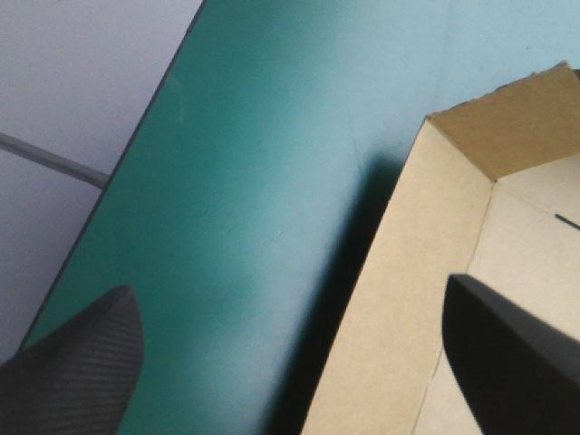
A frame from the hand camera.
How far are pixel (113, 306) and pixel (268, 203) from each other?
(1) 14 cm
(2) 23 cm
(2)
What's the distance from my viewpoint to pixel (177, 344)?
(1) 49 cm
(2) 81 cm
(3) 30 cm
(3)
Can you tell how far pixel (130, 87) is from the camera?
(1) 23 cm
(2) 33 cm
(2)
